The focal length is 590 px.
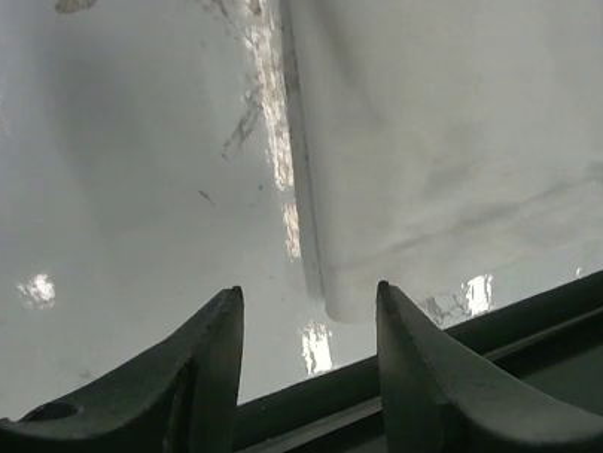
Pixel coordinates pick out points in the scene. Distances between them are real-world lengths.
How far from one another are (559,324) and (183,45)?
0.199m

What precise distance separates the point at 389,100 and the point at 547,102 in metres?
0.063

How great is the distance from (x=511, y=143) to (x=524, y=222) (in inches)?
1.34

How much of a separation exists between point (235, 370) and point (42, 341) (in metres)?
0.072

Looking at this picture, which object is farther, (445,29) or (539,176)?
(539,176)

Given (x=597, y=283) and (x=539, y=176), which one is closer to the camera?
(x=539, y=176)

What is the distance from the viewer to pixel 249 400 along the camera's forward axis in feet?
0.684

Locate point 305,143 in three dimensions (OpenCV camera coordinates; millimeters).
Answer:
(1, -25, 179)

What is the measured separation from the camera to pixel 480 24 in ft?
0.603

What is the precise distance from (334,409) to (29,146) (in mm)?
145

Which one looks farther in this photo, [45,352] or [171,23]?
[45,352]

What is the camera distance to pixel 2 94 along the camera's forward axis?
0.478 feet

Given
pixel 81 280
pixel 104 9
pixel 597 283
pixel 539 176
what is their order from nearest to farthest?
pixel 104 9
pixel 81 280
pixel 539 176
pixel 597 283

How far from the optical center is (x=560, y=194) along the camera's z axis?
0.223 metres

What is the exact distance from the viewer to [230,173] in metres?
0.174

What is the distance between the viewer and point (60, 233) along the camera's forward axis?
163mm

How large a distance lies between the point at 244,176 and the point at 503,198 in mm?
99

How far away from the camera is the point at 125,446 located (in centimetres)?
5.8

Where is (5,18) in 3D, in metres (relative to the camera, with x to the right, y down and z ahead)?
(-0.071, -0.050, 0.140)

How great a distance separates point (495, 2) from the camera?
183mm

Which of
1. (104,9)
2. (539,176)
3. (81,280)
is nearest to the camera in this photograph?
(104,9)

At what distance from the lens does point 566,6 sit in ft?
0.632

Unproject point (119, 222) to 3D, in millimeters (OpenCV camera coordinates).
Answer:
(-52, -1, 168)
